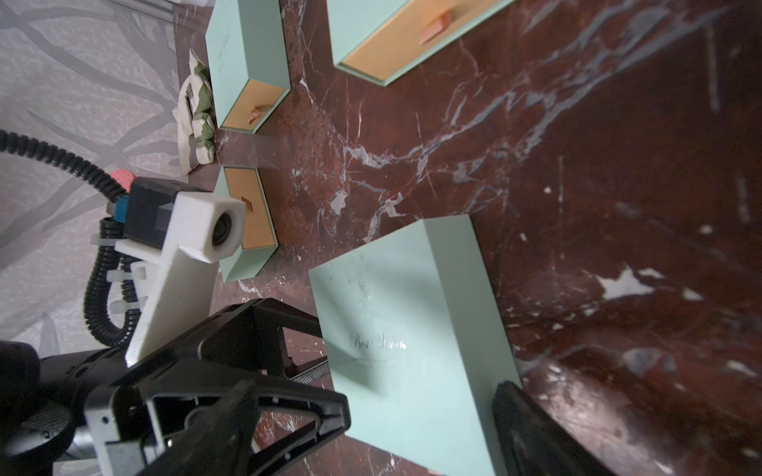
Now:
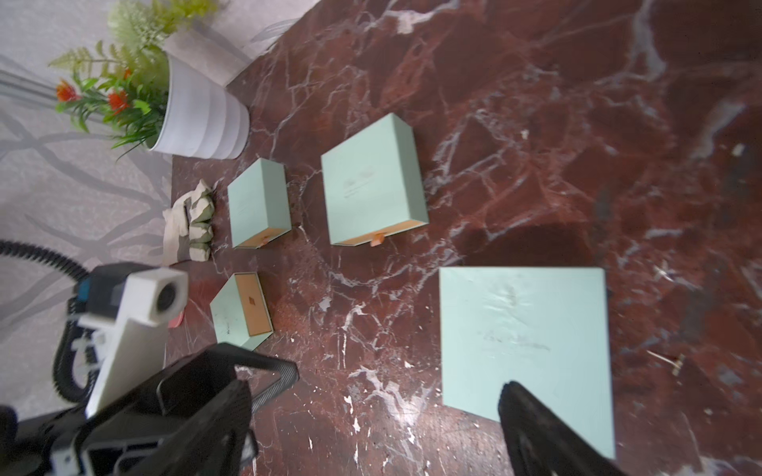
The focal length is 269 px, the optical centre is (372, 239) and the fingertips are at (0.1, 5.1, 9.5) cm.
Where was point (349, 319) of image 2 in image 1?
[375, 225]
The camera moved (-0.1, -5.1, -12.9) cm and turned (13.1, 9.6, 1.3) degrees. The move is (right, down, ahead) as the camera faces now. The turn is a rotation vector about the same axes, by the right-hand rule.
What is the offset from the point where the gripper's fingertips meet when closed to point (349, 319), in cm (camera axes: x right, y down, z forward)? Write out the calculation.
Same point in image 1: (375, 225)
Lens distortion: small, but non-square pixels can throw off triangulation
Estimated depth ≈ 29.4 cm
Right of the camera ≈ -2.5 cm
Down from the camera ≈ 8.2 cm
Offset = (right, down, depth) - fingertips = (-2.5, 8.2, 29.4) - (0.1, 5.1, 9.5) = (-2.6, 3.1, 19.9) cm
Between the fingers? no
